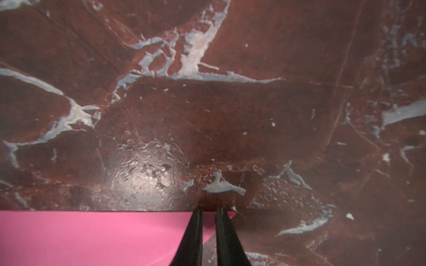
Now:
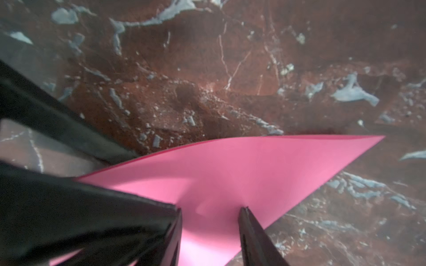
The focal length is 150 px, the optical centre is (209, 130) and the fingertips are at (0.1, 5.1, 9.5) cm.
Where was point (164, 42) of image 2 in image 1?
[52, 156]
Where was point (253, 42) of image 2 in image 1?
[126, 152]
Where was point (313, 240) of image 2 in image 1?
out of view
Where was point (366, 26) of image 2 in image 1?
[220, 134]
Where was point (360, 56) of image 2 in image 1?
[220, 157]
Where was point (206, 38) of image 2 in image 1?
[86, 151]
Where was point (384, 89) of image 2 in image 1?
[248, 181]
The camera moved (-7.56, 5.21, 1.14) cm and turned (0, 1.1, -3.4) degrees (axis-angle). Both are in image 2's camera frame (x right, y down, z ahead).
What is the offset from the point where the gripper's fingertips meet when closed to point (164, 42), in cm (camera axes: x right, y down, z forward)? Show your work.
Match in image 1: (52, 156)
Lens distortion: small
Corrected for the turn = (52, 156) rotated by (0, -1.1, 3.4) degrees = (45, 147)
Shift in x = 45 - 164 = -119 px
Pixels from centre = 45 - 209 = -164 px
Depth = (focal length * move right - pixels from centre * move ahead) / shift = (150 * (-7.56) - (-164) * 1.14) / (-119) = (-1134 - (-186.96)) / (-119) = -947.04 / (-119) = 8.0 cm
Right of the camera ≈ -2.3 cm
Down from the camera ≈ -4.4 cm
Offset = (right, down, depth) - fingertips = (-2.3, -4.4, 8.0) - (0.1, 5.1, 9.5) = (-2.4, -9.5, -1.5) cm
Between the fingers? no
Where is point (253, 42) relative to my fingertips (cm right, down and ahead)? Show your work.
Match in image 1: (126, 152)
Lens distortion: small
Corrected for the turn = (126, 152) rotated by (0, -1.1, 3.4) degrees = (121, 147)
Shift in x = 121 - 253 = -132 px
Pixels from centre = 121 - 209 = -88 px
Depth = (focal length * move right - pixels from centre * move ahead) / shift = (150 * (-7.56) - (-88) * 1.14) / (-132) = (-1134 - (-100.32)) / (-132) = -1033.68 / (-132) = 7.8 cm
Right of the camera ≈ 2.3 cm
Down from the camera ≈ -4.3 cm
Offset = (right, down, depth) - fingertips = (2.3, -4.3, 7.8) - (0.1, 5.1, 9.5) = (2.2, -9.4, -1.7) cm
Between the fingers? no
